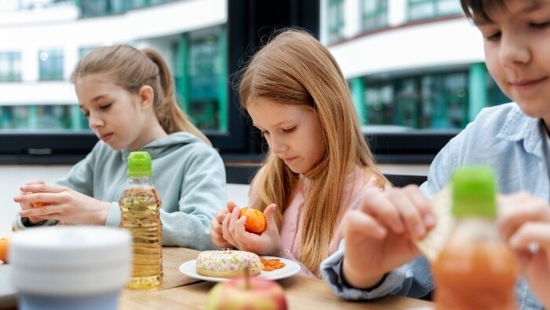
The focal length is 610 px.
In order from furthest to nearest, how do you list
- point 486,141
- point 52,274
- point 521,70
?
point 486,141 → point 521,70 → point 52,274

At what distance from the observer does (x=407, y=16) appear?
8.05ft

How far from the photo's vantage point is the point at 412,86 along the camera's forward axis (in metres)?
2.49

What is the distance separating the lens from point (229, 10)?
8.61 feet

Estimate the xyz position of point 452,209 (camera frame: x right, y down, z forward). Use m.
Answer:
(0.15, 0.05, 0.51)

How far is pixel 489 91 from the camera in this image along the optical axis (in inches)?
94.0

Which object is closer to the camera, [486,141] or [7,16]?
[486,141]

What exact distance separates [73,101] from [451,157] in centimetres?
196

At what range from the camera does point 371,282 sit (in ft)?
2.87

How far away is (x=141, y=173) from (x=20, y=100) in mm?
1950

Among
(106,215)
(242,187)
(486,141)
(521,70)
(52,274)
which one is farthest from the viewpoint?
(242,187)

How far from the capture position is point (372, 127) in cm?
255

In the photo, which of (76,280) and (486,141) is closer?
(76,280)

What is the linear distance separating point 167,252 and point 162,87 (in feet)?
2.68

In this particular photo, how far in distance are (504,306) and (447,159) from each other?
642 mm

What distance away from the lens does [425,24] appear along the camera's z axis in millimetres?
2434

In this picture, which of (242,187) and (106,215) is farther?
(242,187)

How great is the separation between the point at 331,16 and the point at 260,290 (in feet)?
7.08

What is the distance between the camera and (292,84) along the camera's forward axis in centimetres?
138

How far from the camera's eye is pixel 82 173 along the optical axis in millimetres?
2021

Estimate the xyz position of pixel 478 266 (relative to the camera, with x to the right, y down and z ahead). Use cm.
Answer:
(17, 9, 50)

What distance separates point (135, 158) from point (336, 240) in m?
0.53

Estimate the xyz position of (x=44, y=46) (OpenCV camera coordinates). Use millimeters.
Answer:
(-1028, -485, 2701)
